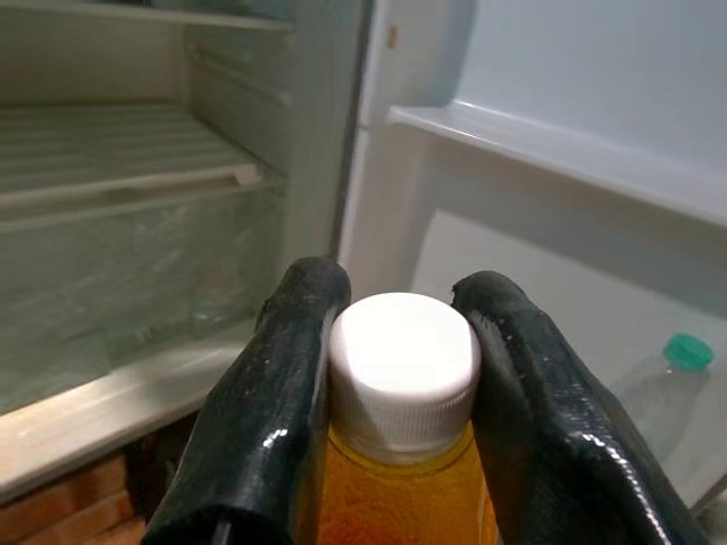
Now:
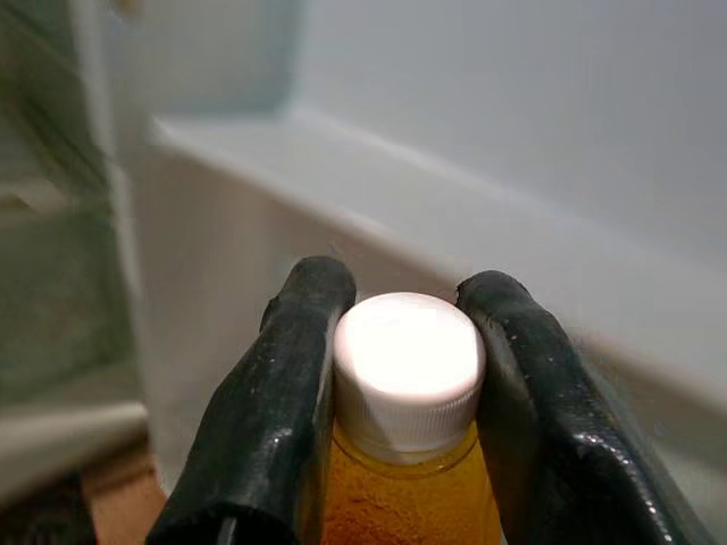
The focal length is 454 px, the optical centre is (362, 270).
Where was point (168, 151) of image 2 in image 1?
[393, 125]
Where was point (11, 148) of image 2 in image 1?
[219, 145]
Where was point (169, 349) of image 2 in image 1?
[359, 269]
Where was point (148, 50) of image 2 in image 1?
[397, 63]
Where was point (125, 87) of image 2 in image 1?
[383, 85]
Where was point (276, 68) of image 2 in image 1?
[456, 74]
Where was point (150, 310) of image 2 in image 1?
[357, 236]
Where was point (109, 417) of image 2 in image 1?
hidden
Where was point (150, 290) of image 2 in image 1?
[361, 220]
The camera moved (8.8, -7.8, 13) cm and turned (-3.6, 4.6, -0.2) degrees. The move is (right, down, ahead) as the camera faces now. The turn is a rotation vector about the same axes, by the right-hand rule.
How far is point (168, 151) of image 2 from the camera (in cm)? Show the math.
In image 1: (393, 125)
Lens distortion: small
Without the rotation = (393, 125) rotated by (3.6, -4.6, 0.2) degrees = (357, 93)
Parallax in x = 357 - 168 = 189 px
Pixels from centre = 357 - 362 = -5 px
Depth = (focal length * move right - pixels from centre * move ahead) / parallax = (454 * 8.8 - (-5) * 13) / 189 = (3995.2 - (-65)) / 189 = 4060.2 / 189 = 21.5 cm
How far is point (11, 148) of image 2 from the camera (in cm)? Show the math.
In image 1: (219, 145)
Lens distortion: small
Without the rotation = (219, 145) rotated by (3.6, -4.6, 0.2) degrees = (175, 109)
Parallax in x = 175 - 11 = 164 px
Pixels from centre = 175 - 362 = -187 px
Depth = (focal length * move right - pixels from centre * move ahead) / parallax = (454 * 8.8 - (-187) * 13) / 164 = (3995.2 - (-2431)) / 164 = 6426.2 / 164 = 39.2 cm
